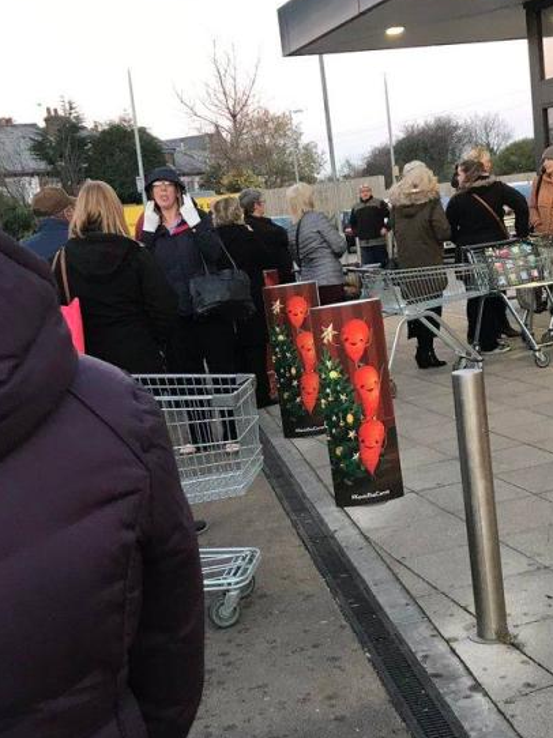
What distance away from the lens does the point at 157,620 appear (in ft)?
4.58

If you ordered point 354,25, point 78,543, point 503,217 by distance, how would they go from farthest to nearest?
point 354,25, point 503,217, point 78,543

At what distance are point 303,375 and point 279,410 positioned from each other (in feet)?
4.36

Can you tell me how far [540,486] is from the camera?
595 centimetres

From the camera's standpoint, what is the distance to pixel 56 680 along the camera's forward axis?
1.21 metres

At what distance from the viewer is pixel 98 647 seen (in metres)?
1.24

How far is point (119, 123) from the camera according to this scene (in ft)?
165

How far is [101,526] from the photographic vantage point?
4.04 feet

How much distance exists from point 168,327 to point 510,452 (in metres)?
2.46

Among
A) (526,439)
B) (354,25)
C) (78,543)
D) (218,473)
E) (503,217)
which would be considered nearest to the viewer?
(78,543)

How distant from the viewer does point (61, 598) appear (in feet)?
3.92

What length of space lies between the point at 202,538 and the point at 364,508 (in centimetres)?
97

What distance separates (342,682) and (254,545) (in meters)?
1.88

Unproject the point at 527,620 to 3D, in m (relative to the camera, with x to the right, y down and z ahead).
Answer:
(1.04, 1.04, 4.17)

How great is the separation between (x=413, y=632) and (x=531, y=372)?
5610 mm

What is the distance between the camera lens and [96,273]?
18.9 ft

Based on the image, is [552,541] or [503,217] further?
[503,217]

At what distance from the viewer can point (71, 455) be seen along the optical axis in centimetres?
122

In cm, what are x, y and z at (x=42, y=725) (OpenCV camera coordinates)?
(-27, 42, 120)

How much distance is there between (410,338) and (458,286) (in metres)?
2.94

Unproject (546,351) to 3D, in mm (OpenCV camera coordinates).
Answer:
(2706, -170, 10252)

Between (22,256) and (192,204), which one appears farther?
(192,204)

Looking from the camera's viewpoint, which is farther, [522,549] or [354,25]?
[354,25]
